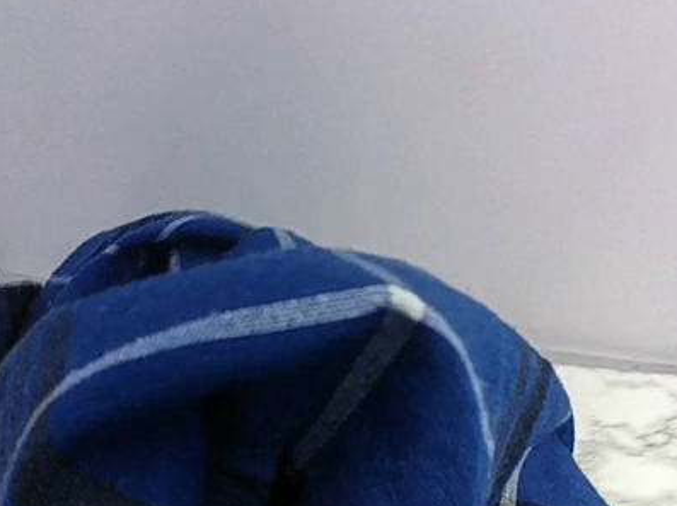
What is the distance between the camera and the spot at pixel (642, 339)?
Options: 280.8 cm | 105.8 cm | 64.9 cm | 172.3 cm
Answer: 64.9 cm
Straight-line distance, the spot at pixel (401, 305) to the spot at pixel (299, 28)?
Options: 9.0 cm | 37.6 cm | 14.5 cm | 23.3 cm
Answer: 37.6 cm
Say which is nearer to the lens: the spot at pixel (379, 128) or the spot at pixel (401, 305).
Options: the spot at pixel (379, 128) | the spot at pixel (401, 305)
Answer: the spot at pixel (401, 305)
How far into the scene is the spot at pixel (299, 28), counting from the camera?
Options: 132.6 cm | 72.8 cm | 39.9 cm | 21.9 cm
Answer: 39.9 cm
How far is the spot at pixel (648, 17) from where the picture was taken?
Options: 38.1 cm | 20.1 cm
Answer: 38.1 cm
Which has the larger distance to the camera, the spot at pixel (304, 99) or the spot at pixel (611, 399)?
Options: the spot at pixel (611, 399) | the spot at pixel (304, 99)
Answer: the spot at pixel (611, 399)
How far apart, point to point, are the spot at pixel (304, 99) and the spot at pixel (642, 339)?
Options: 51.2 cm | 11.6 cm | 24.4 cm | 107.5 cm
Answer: 51.2 cm
